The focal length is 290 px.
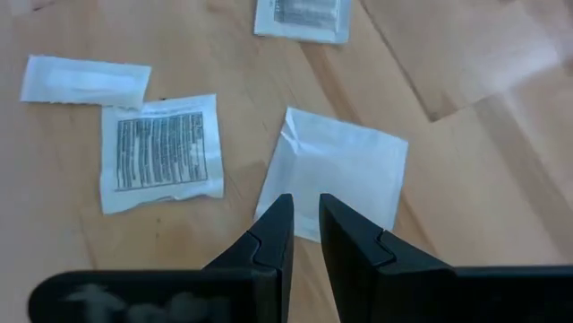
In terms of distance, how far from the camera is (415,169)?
0.145 meters

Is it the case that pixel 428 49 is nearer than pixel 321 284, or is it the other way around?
pixel 321 284

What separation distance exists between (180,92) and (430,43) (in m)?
0.137

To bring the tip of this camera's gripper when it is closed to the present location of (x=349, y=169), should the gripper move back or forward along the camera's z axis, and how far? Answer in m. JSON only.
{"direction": "forward", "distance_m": 0.034}

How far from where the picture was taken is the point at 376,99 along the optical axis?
15.2cm

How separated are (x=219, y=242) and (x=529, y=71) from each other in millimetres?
188

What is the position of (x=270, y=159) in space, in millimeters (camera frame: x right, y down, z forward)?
(-7, 0, 142)

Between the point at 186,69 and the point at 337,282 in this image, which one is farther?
the point at 186,69

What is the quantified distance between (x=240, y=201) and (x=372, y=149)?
69 millimetres

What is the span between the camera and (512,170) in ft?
0.484

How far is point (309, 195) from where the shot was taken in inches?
5.50

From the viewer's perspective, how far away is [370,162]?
0.144 meters

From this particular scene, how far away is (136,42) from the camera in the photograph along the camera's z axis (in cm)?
15.1

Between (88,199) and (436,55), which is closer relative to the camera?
(88,199)

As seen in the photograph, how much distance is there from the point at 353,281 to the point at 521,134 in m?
0.141

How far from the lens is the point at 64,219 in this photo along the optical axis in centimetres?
13.2

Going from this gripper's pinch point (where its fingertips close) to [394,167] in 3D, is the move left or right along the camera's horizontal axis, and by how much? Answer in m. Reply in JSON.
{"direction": "right", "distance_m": 0.044}

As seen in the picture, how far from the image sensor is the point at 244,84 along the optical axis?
0.149 meters

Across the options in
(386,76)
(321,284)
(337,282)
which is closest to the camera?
(337,282)

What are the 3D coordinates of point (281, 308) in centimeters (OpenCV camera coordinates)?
(-0.1, 3.2, 6.3)

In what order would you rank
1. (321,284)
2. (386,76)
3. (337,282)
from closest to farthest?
(337,282), (321,284), (386,76)

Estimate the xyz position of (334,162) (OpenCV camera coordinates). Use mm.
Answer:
(24, 2, 143)

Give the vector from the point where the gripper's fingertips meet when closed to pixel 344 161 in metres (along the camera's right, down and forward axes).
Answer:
(0.018, -0.017, 0.035)

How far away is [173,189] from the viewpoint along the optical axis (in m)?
0.137

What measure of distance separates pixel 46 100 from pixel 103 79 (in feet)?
0.093

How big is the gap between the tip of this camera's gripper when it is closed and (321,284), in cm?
4.5
